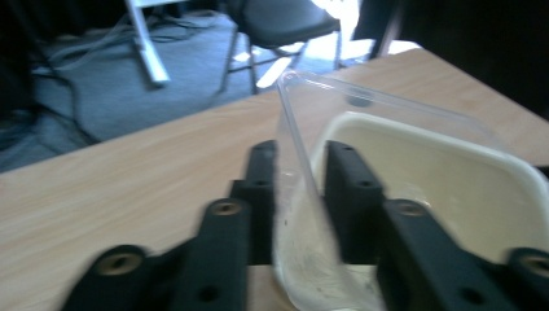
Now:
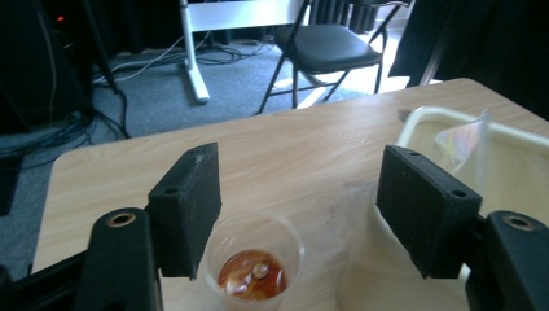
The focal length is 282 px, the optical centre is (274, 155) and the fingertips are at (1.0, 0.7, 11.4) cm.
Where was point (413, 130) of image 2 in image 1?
[334, 135]
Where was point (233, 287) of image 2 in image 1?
out of view
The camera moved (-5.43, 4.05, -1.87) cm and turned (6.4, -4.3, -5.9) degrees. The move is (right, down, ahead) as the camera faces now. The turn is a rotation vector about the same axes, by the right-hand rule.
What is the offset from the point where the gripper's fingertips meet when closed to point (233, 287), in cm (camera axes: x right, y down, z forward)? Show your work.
Same point in image 1: out of view, so can't triangulate
Estimated depth ~ 22.2 cm
Right of the camera = (x - centre x) * depth / focal length = (233 - 274) * 22.2 / 282 = -3.2 cm
Down from the camera = (y - centre y) * depth / focal length = (287 - 155) * 22.2 / 282 = 10.4 cm
From the fingertips = (right, down, depth) - fingertips = (-3.2, 10.4, 22.2) - (1.0, 0.7, 11.4) = (-4.2, 9.7, 10.8) cm
Between the fingers? no
